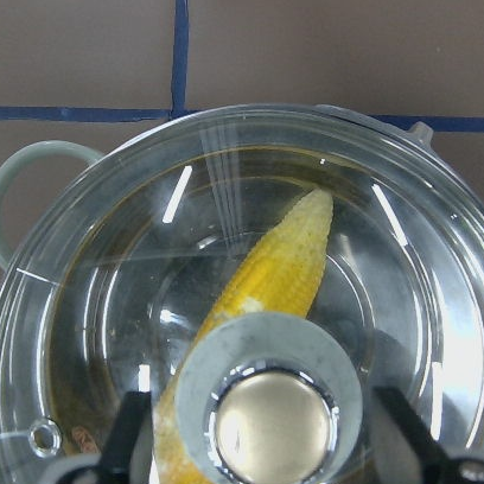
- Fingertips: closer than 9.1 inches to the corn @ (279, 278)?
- Yes
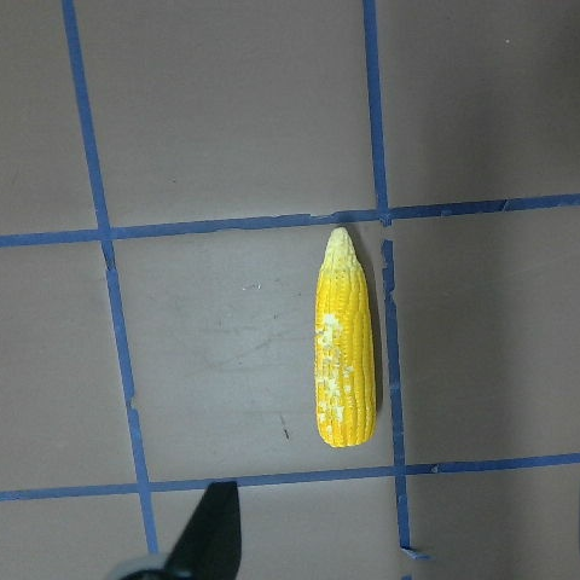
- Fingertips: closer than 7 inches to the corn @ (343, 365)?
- No
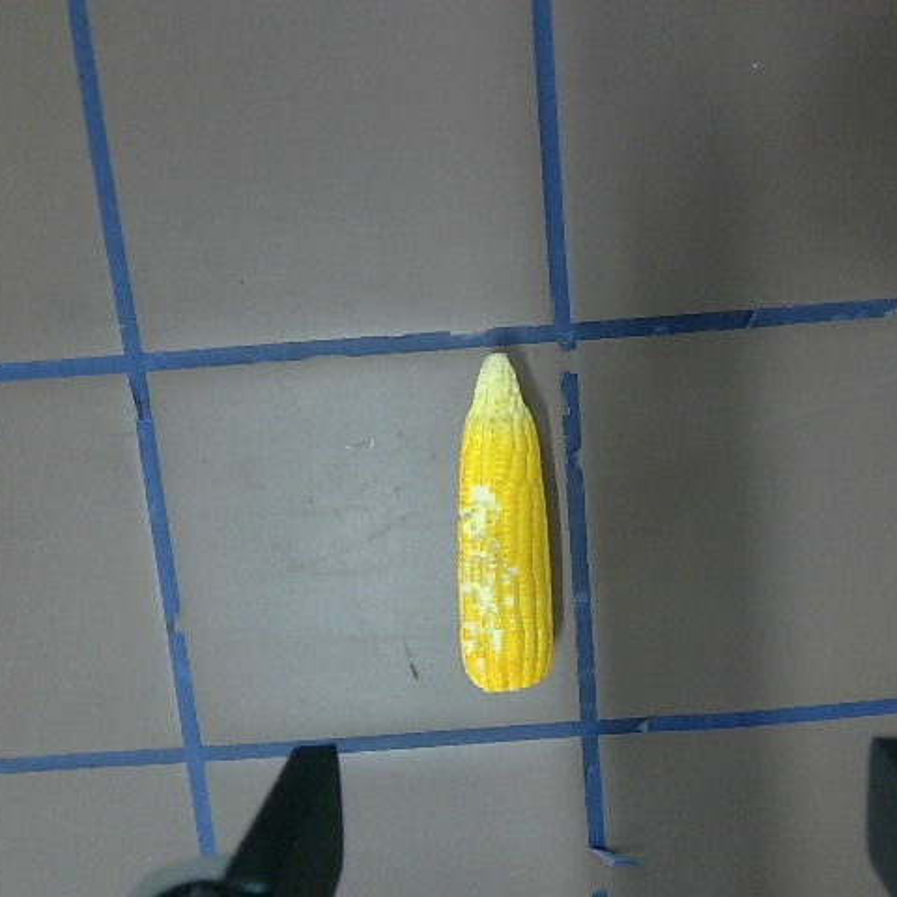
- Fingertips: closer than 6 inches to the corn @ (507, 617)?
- No
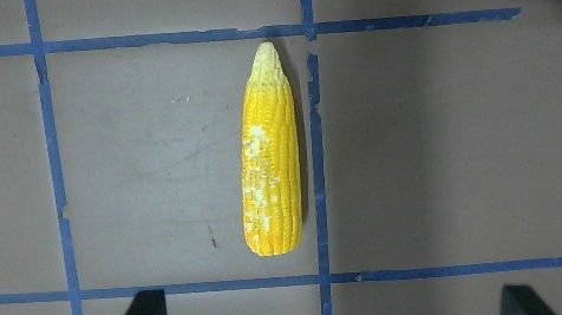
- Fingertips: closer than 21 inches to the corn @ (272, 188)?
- Yes
